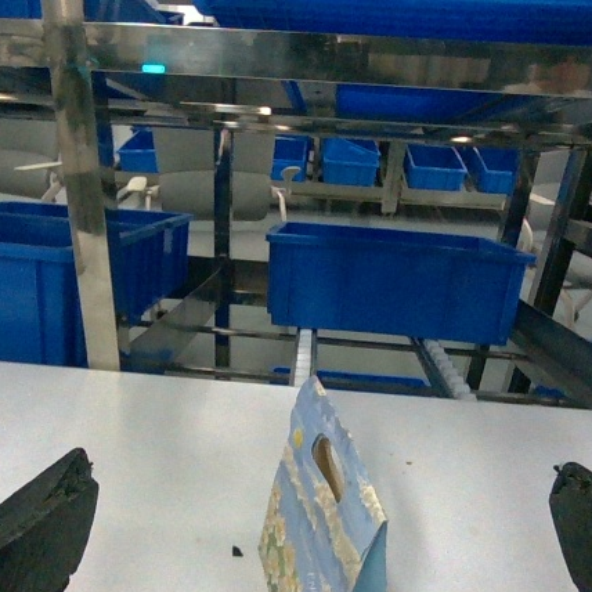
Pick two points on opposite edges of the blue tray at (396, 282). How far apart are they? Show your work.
True size ~ 43.7 cm
Edges: (269, 272), (518, 293)
Size in the image = sqrt((518 - 269)**2 + (293 - 272)**2) = 250 px
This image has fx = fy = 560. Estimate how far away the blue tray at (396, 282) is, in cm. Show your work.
Distance from the camera = focal length * true size / size in the image = 560 * 43.7 / 250 = 97.9 cm
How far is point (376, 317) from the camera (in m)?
1.008
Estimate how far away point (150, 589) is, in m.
0.391
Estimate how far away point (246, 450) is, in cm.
53.4
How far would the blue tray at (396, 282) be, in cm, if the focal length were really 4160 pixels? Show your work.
Distance from the camera = focal length * true size / size in the image = 4160 * 43.7 / 250 = 727.2 cm
